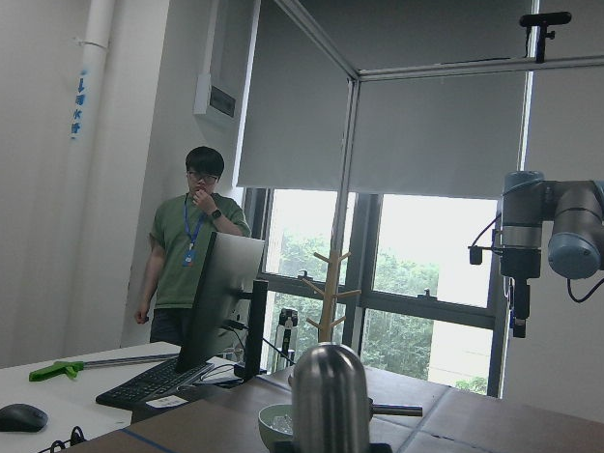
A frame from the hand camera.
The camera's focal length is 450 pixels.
Q: From this vantage point, how far off is the point at (54, 41) (meters)? No need to be exact. Digits only.
A: 2.5
Q: What's the camera depth reading for the point at (186, 129) (meters)? No need to be exact. Digits only.
A: 2.6
Q: Which is further off, the point at (236, 86) or the point at (176, 278)?
A: point at (236, 86)
Q: Distance of the point at (300, 152) from the lens (meters)? No need to be exact. Digits only.
A: 2.9
